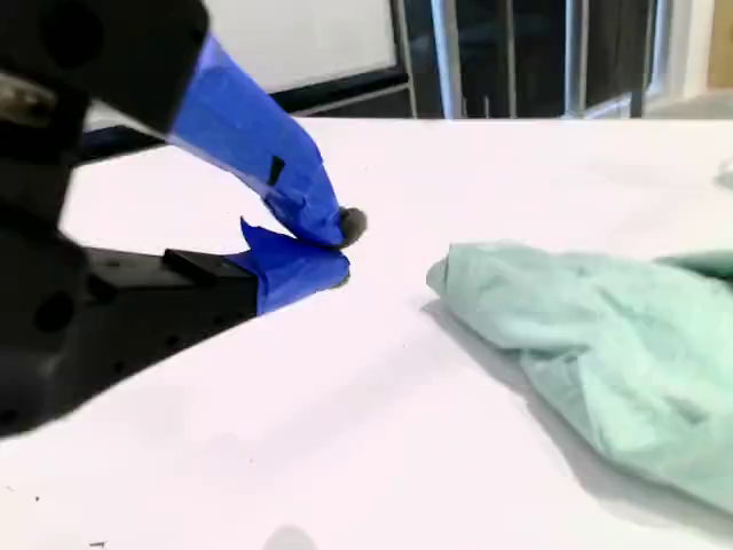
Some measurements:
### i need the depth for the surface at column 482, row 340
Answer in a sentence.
The surface at column 482, row 340 appears at a camera distance of 180 millimetres.

